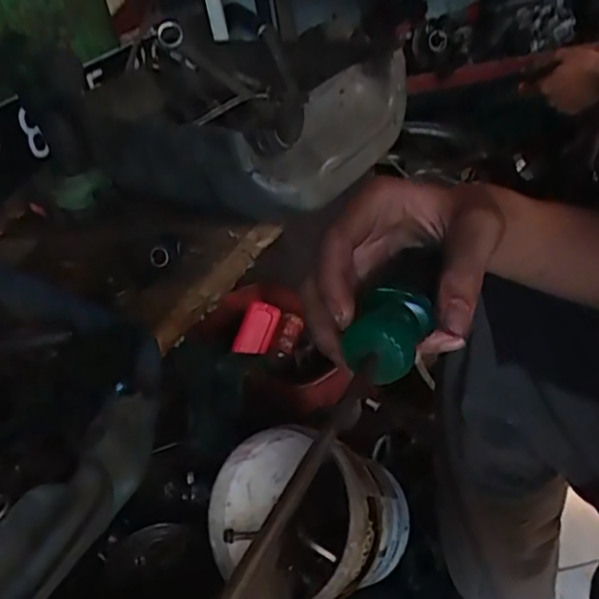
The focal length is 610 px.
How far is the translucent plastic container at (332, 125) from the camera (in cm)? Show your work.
Edges: (244, 169), (405, 69)
Real span ≈ 21.7 cm
Span in the image = √((405 - 244)² + (169 - 69)²) = 190 px
Distance = focal length · real span / span in the image = 610 · 21.7 / 190 = 69.7 cm
